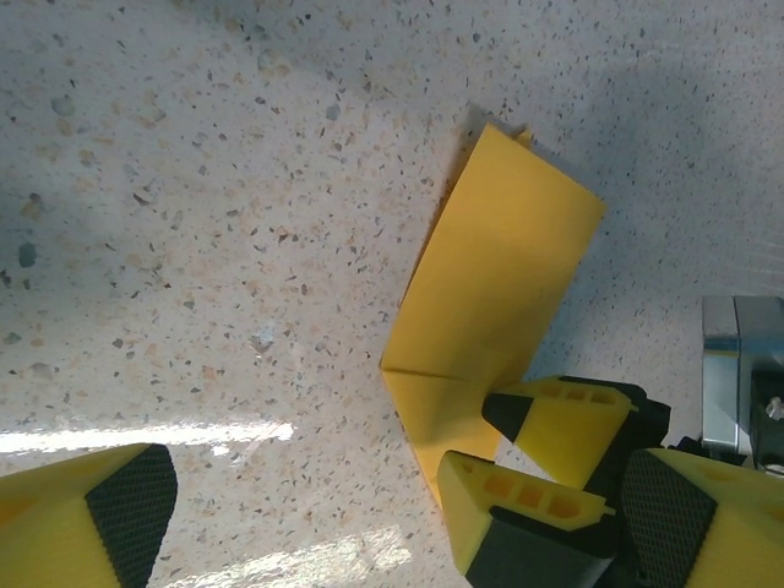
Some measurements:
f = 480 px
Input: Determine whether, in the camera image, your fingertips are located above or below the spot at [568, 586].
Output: above
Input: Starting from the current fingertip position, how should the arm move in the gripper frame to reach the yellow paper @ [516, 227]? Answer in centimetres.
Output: 5.0 centimetres right, 0.5 centimetres up, 12.9 centimetres forward
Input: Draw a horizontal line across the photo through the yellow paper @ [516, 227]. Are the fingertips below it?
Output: yes
